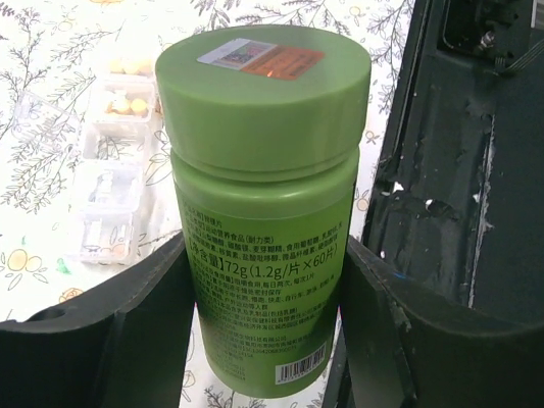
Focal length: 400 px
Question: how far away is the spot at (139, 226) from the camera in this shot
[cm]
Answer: approx. 24.5 centimeters

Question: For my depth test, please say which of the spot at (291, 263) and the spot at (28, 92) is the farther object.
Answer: the spot at (28, 92)

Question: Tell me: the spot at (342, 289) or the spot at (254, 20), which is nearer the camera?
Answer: the spot at (342, 289)

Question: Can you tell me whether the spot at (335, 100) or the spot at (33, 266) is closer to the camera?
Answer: the spot at (335, 100)

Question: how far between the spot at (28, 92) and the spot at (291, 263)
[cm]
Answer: approx. 25.7 centimeters

